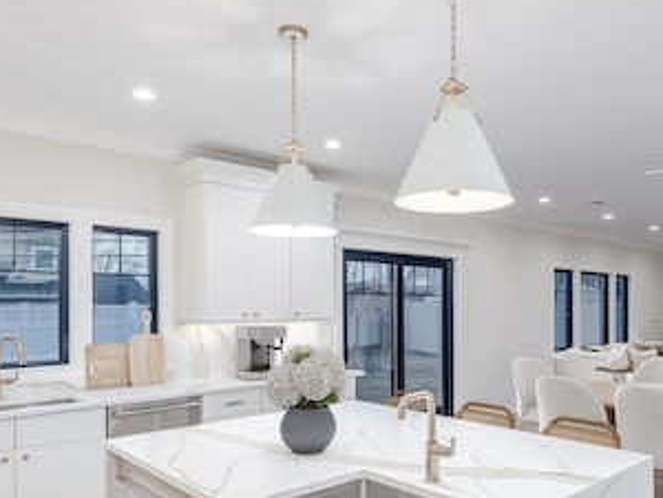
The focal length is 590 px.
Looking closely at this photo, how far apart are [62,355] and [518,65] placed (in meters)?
3.25

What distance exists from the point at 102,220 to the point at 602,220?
5768mm

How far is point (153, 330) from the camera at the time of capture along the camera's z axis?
4311mm

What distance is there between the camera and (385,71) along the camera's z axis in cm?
297

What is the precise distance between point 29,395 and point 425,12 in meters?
3.03

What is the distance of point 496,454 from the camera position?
6.49 feet

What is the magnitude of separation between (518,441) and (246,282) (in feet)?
8.84

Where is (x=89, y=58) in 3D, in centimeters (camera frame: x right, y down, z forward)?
(-107, -85, 300)

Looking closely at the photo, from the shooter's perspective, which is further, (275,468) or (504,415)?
(504,415)

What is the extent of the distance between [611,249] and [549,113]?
6468mm

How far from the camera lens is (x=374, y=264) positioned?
5841mm

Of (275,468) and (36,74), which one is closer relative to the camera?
(275,468)

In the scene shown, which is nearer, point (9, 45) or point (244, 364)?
point (9, 45)

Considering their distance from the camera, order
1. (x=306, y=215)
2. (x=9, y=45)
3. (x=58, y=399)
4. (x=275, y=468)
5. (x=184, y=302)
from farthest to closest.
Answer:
(x=184, y=302) > (x=58, y=399) > (x=9, y=45) > (x=306, y=215) > (x=275, y=468)

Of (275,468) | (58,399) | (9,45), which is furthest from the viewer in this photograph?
(58,399)

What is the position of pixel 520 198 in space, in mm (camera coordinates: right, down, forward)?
(1942, -505, 5877)

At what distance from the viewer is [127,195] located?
169 inches

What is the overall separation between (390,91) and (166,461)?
6.96ft

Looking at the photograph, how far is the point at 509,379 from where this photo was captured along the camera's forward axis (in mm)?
6965

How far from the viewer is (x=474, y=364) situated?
6.49 meters

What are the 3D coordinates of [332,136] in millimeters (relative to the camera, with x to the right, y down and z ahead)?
(41, -735, 4091)

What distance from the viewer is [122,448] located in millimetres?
2328

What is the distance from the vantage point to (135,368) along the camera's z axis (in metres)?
4.04
